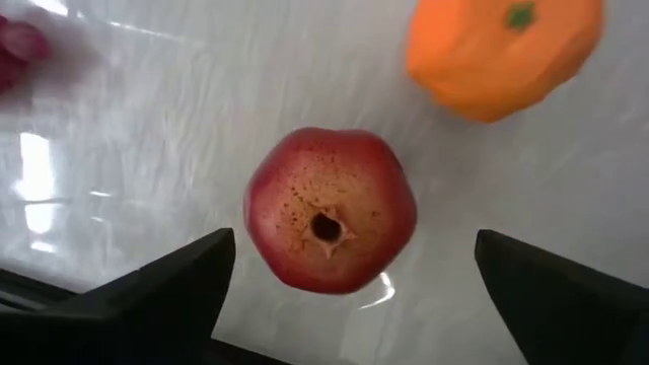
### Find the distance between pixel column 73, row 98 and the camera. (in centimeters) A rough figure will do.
21

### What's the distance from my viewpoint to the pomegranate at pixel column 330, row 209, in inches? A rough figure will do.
5

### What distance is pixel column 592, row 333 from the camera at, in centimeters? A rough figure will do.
7

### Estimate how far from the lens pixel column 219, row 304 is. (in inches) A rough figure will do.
4

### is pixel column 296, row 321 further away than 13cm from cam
Yes.

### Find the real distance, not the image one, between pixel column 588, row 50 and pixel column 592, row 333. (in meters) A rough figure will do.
0.11

